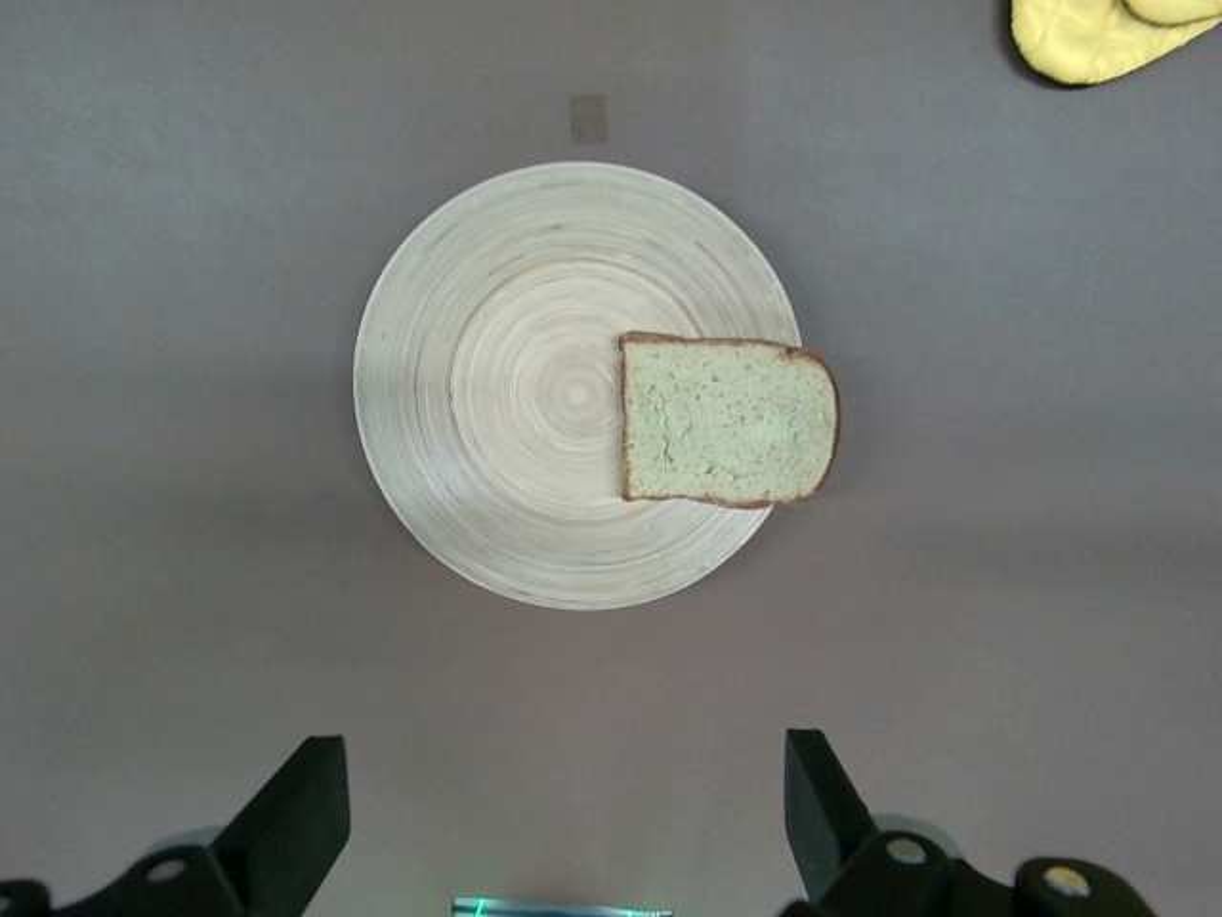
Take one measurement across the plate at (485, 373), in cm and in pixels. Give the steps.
True span ≈ 29.9 cm
Edges: (530, 603), (610, 165)
Apparent span = sqrt((610 - 530)^2 + (603 - 165)^2) = 445 px
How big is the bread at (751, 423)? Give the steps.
True span ≈ 14.0 cm
Edges: (623, 414), (836, 430)
Apparent span = sqrt((836 - 623)^2 + (430 - 414)^2) = 214 px
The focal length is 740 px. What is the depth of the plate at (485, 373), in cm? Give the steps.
Depth = focal length * true span / apparent span = 740 * 29.9 / 445 = 49.7 cm
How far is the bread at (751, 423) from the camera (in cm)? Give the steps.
Depth = focal length * true span / apparent span = 740 * 14.0 / 214 = 48.4 cm
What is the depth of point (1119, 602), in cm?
55.9
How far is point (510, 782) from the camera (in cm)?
61.3
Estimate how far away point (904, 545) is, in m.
0.55
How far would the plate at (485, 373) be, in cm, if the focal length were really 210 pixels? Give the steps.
Depth = focal length * true span / apparent span = 210 * 29.9 / 445 = 14.1 cm
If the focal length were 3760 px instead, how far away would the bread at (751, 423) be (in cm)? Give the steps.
Depth = focal length * true span / apparent span = 3760 * 14.0 / 214 = 246.0 cm
